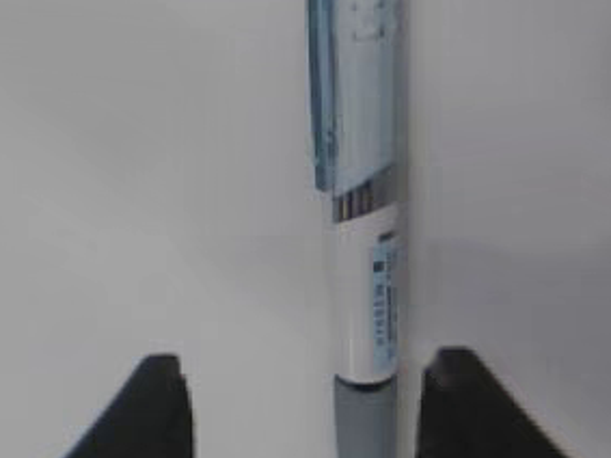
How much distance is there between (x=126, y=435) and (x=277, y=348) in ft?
0.376

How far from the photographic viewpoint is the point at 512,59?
0.183m

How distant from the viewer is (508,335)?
201mm

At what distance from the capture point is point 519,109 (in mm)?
186

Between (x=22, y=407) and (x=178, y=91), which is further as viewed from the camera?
(x=22, y=407)

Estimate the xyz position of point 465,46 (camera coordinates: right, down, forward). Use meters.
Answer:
(0.028, -0.032, 0.184)

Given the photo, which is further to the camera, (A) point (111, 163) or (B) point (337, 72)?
(A) point (111, 163)

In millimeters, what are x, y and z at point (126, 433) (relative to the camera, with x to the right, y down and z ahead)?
(-16, 19, 99)

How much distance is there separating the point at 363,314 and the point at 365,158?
0.029 metres

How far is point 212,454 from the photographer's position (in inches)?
8.81

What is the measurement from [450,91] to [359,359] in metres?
0.052

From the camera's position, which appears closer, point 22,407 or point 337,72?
point 337,72

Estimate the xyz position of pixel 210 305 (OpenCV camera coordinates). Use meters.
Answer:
(-0.019, 0.015, 0.212)

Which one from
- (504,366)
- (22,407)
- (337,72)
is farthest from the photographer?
(22,407)

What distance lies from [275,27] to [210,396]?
0.255ft

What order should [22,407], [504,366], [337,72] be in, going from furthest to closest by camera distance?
1. [22,407]
2. [504,366]
3. [337,72]

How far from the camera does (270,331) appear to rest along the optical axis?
21.1 centimetres

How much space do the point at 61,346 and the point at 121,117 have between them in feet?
0.172

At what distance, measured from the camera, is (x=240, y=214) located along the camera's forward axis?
20.4cm

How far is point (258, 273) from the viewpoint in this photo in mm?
207

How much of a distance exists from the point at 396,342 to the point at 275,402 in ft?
0.103

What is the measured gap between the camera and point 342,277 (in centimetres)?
19.4

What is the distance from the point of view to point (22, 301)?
8.70 inches
